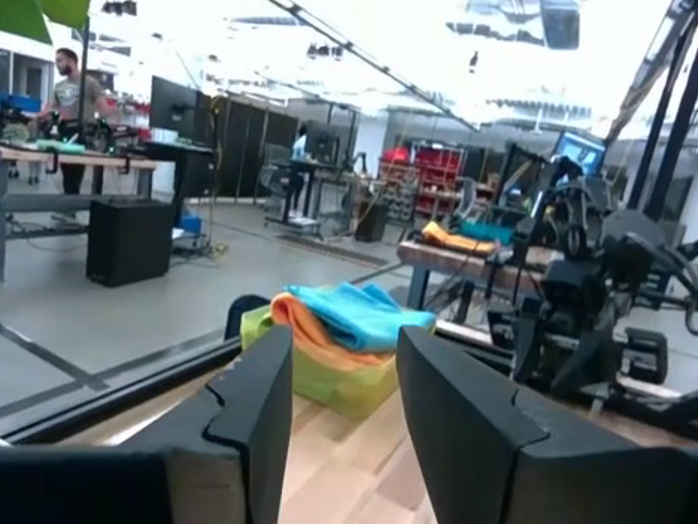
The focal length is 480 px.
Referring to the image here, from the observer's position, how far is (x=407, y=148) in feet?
18.137

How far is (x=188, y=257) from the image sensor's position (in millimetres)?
4225

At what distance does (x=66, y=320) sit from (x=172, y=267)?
1321 millimetres

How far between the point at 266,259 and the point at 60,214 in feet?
5.916

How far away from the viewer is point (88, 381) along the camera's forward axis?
2027mm

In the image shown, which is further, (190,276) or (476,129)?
(476,129)

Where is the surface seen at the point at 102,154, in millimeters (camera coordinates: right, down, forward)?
(-1749, -761, 3280)

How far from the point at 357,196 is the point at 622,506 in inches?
222.87

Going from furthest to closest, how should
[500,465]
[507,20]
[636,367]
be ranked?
[507,20] → [636,367] → [500,465]

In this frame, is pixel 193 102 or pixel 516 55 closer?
pixel 193 102

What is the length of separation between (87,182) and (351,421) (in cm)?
388.4

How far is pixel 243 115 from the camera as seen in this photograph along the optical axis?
5.500 meters

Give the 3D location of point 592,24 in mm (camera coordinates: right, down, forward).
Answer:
(2292, -2242, 4746)

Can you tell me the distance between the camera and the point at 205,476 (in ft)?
0.134

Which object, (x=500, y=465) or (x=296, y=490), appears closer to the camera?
(x=500, y=465)

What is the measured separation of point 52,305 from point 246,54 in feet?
12.175

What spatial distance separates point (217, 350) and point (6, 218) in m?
3.205

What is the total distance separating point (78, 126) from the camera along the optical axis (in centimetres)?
336.1

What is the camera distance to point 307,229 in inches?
228.85

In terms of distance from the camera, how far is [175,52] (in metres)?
5.086

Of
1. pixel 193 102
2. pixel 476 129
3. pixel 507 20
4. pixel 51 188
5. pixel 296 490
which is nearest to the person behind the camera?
pixel 296 490

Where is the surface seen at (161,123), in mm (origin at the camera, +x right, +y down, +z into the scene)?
(-1610, -1192, 4028)

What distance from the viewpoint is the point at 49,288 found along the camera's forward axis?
2.948 m
